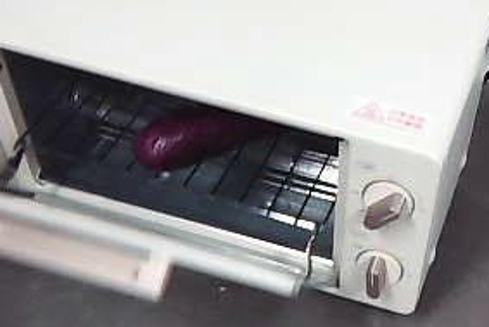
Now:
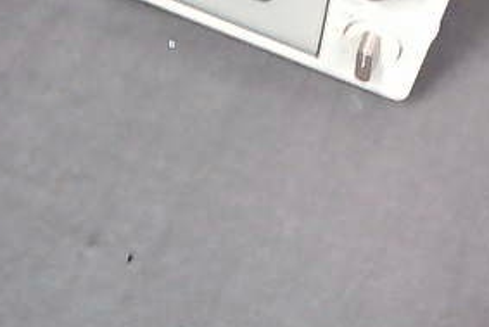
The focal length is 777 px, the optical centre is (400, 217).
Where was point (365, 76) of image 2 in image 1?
[375, 294]
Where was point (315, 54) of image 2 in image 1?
[335, 282]
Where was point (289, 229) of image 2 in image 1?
out of view
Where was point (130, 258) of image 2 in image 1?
out of view
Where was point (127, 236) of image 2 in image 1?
out of view
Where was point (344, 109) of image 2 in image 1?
out of view
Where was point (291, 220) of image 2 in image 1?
out of view
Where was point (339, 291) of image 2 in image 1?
out of view
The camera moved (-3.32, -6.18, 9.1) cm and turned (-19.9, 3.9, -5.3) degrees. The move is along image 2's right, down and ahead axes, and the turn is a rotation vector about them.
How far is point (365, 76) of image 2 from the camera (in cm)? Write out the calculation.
Same point in image 1: (375, 294)
Lens distortion: small
With the camera's turn undone = (375, 294) rotated by (19.9, -3.9, 5.3) degrees = (326, 14)
Parallax in y = 14 - 76 = -62 px
Pixels from centre = 14 - 217 = -203 px
Depth = (focal length * move down - pixels from centre * move ahead) / parallax = (777 * (-6.18) - (-203) * 9.1) / (-62) = (-4801.86 - (-1847.3)) / (-62) = -2954.56 / (-62) = 47.7 cm
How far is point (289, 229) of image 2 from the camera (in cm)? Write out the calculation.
Same point in image 1: out of view, so can't triangulate
Depth: about 50.5 cm
